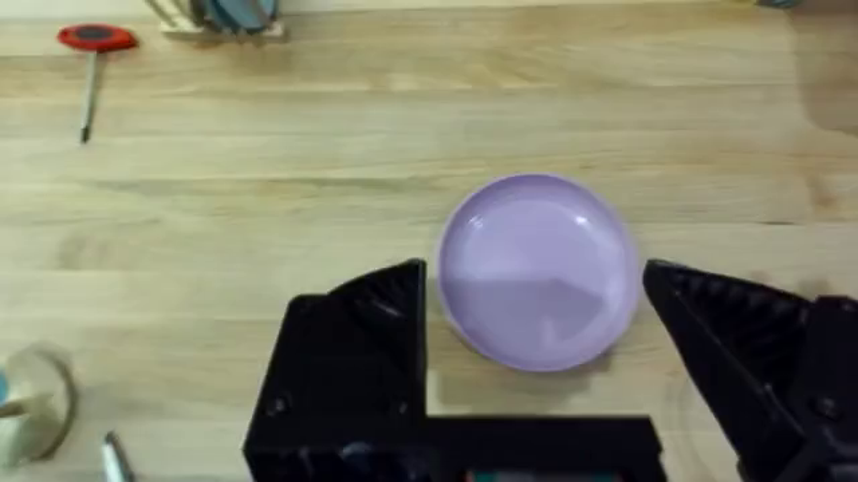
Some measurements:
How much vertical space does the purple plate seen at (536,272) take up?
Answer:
It's 1.8 cm tall.
